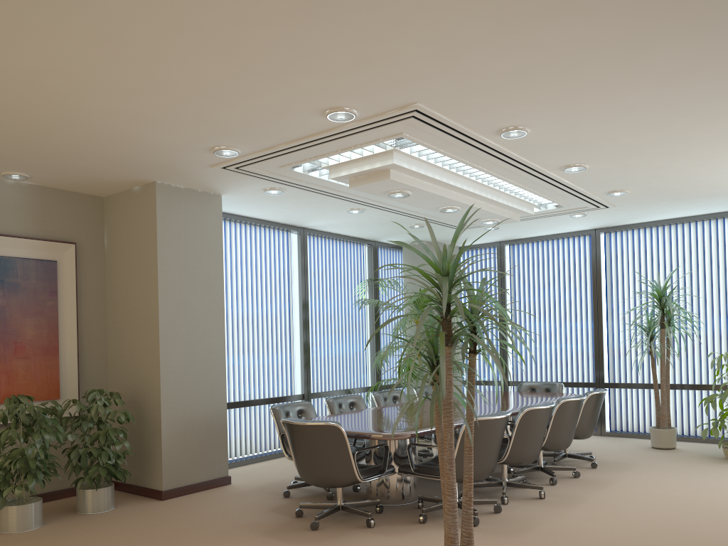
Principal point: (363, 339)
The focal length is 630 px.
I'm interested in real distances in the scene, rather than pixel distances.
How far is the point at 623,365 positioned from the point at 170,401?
6.40m

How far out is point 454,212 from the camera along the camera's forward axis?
6746 millimetres

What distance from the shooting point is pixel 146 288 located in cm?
609

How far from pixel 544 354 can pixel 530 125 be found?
5.70 meters

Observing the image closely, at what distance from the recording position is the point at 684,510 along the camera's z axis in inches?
203

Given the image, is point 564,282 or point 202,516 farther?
point 564,282

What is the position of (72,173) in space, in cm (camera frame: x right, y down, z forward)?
(-262, -150, 564)

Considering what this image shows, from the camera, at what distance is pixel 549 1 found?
2982mm

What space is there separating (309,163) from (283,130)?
1092mm

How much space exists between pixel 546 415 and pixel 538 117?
2533 millimetres

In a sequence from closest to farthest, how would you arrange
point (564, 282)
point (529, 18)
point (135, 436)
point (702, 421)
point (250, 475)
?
point (529, 18) < point (135, 436) < point (250, 475) < point (702, 421) < point (564, 282)

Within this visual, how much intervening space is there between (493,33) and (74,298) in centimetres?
476

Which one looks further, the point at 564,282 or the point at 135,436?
the point at 564,282

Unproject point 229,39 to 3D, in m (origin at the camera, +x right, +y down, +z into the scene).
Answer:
(-0.70, -1.57, 3.27)

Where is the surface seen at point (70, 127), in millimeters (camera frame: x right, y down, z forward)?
(-2110, -1523, 4501)

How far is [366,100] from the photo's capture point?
4143mm

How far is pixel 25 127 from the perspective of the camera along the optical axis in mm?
4479

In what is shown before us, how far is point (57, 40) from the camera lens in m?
3.24

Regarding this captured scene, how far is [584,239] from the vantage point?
9.46 metres

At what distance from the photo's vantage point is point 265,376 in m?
8.04

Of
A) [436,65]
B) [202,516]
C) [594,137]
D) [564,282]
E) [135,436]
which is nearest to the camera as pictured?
[436,65]

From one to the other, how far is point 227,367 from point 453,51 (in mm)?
5027

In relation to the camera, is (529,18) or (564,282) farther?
(564,282)
